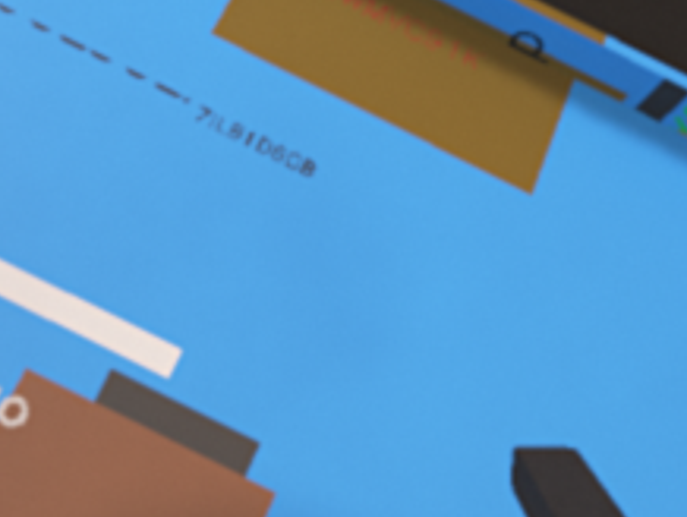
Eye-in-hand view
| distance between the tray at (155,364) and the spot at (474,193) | 60 mm. |
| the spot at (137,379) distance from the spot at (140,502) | 17 mm. |
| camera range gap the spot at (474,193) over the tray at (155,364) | 29 mm. |
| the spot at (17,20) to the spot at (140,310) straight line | 51 mm. |
